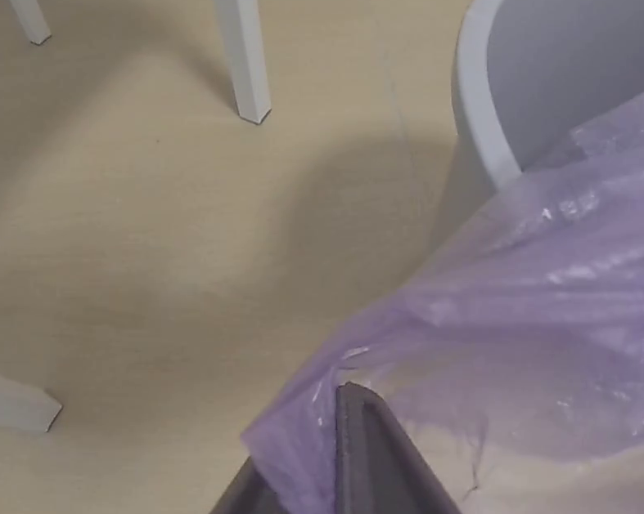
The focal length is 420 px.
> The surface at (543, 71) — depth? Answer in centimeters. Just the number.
20
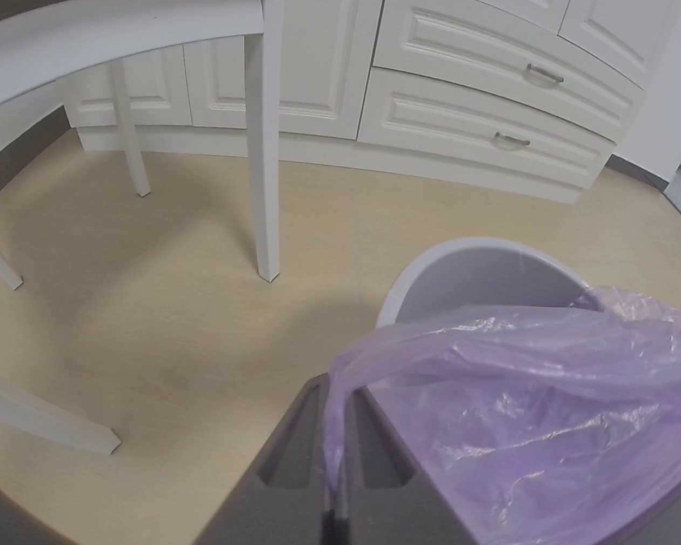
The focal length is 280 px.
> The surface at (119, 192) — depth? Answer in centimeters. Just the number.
51
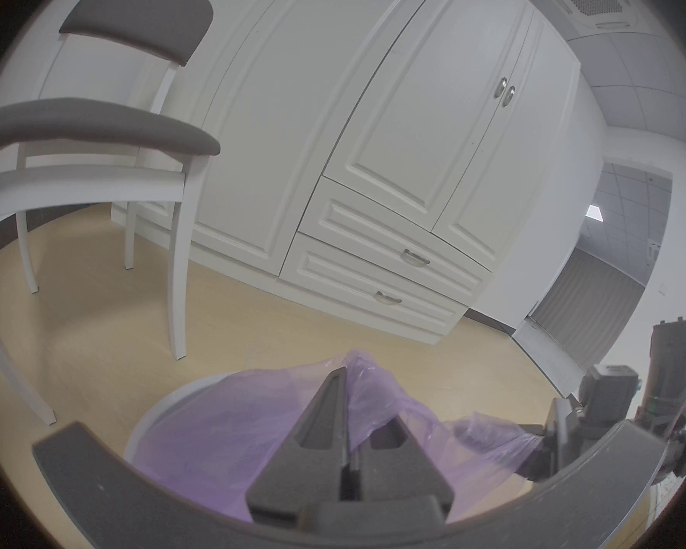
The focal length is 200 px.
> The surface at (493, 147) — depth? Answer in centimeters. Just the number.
50
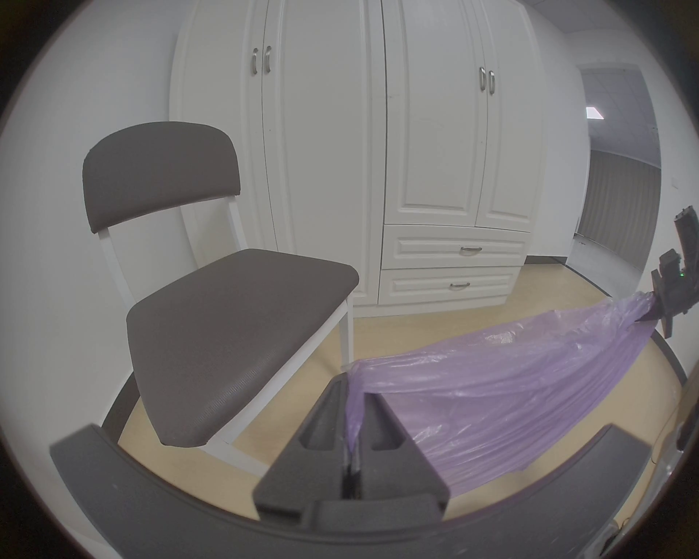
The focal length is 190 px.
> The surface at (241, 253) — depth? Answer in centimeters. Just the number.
46
